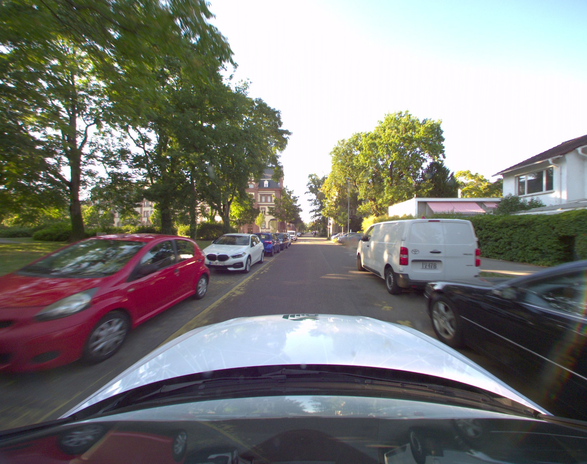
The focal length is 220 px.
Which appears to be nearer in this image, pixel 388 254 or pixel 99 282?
pixel 99 282

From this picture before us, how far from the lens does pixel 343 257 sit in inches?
540

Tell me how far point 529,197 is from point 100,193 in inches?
1627

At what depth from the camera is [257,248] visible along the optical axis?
31.6ft

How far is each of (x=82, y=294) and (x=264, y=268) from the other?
279 inches

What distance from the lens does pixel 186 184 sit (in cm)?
1770

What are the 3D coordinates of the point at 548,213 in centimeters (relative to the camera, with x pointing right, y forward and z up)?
(1205, 1056, 81)

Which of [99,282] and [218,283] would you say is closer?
[99,282]

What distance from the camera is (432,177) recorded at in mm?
40600

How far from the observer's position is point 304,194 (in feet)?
255

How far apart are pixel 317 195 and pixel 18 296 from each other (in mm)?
65214

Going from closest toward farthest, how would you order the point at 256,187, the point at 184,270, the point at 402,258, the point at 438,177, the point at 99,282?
the point at 99,282 → the point at 184,270 → the point at 402,258 → the point at 438,177 → the point at 256,187

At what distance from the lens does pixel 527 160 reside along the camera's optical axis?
1600 cm

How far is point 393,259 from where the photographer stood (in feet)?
17.6

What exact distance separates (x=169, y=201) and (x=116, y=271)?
1307 centimetres

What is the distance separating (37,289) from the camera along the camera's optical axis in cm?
244

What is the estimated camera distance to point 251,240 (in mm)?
9347

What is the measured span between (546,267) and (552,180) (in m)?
17.6

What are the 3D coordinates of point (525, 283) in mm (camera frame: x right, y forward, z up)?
(2114, 2041, -481)

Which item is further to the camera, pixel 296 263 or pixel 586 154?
pixel 586 154

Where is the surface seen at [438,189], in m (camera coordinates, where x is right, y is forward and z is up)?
(26.01, 40.53, 7.59)

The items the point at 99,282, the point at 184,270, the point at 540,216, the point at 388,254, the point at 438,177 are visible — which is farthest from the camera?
the point at 438,177

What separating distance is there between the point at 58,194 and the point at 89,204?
39.1ft
